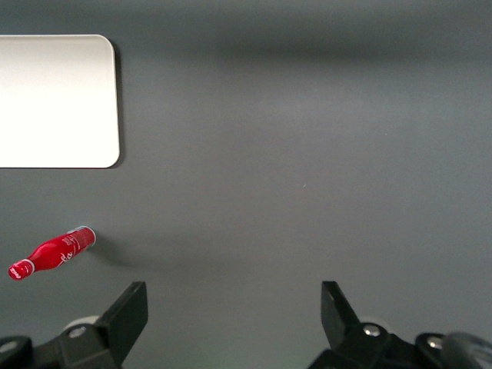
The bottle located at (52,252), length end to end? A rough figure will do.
18 centimeters, roughly.
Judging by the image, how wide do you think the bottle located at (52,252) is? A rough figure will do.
I'd put it at 5 centimeters.
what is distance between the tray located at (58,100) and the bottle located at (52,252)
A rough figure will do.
Best guess: 31 centimeters.
